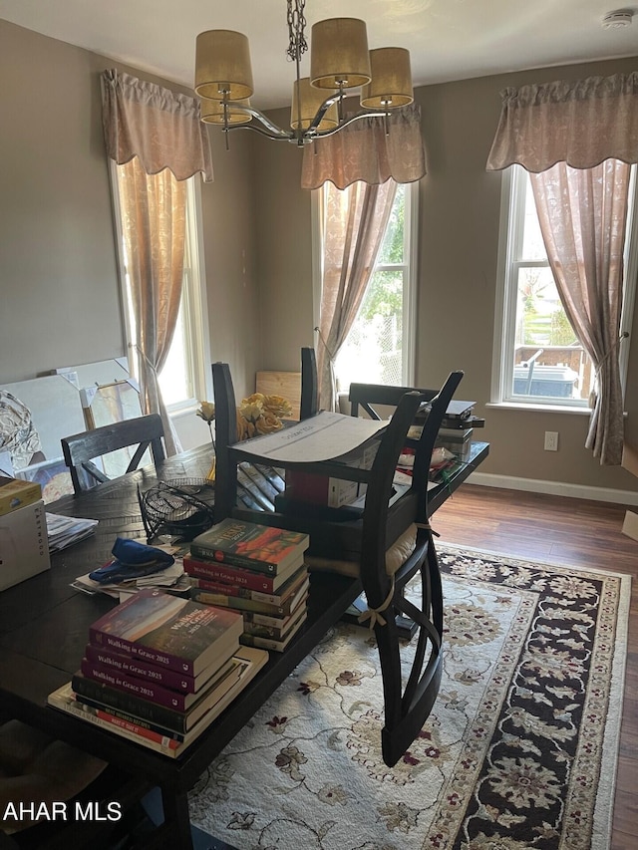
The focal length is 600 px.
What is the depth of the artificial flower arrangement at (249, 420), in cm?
191.1
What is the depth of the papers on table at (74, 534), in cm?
159.0
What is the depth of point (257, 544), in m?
1.074
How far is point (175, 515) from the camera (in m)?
1.587
